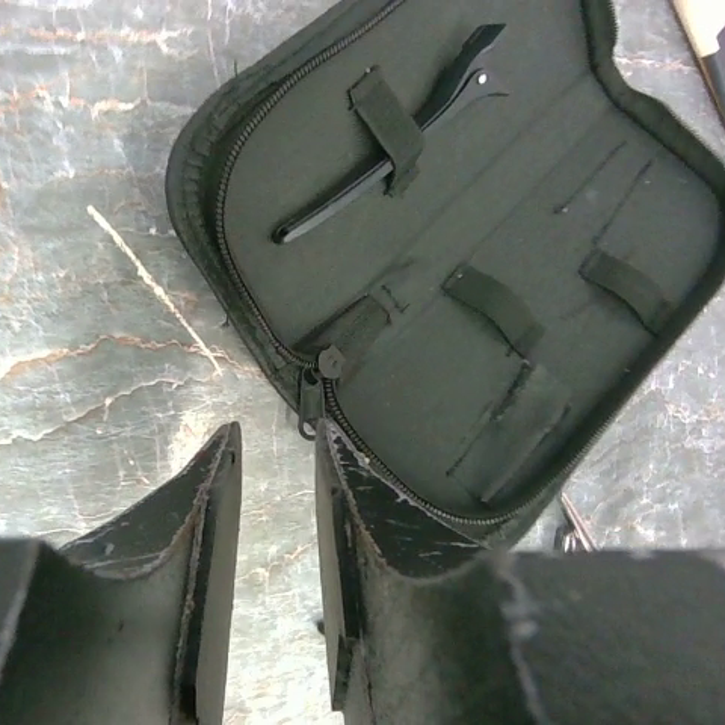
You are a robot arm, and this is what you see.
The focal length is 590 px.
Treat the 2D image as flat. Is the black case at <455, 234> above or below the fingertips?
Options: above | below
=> above
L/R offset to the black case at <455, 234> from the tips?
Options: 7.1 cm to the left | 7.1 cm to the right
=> 7.1 cm to the right
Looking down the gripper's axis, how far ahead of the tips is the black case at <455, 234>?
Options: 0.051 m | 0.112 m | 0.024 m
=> 0.112 m
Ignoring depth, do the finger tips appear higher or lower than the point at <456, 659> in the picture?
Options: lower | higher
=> higher
